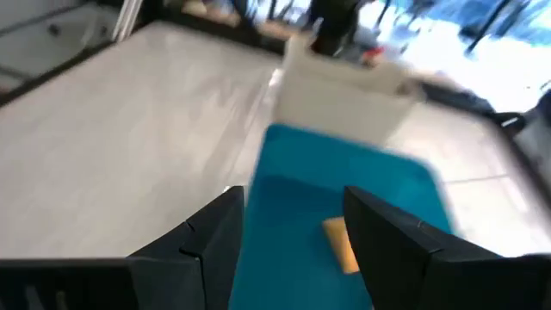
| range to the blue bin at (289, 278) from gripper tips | 167 mm |
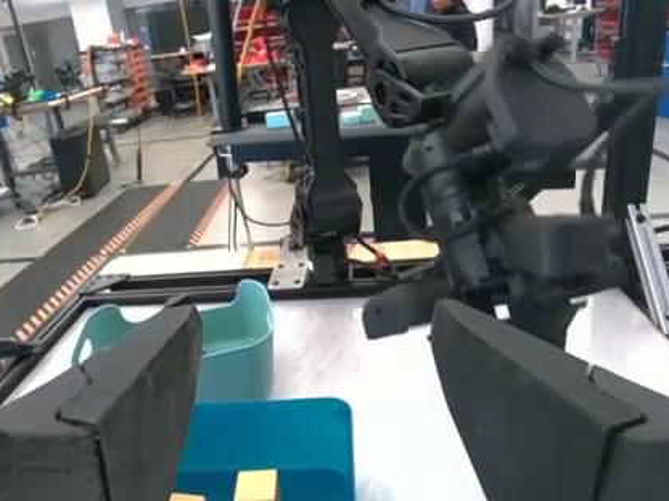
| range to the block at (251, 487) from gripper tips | 341 mm |
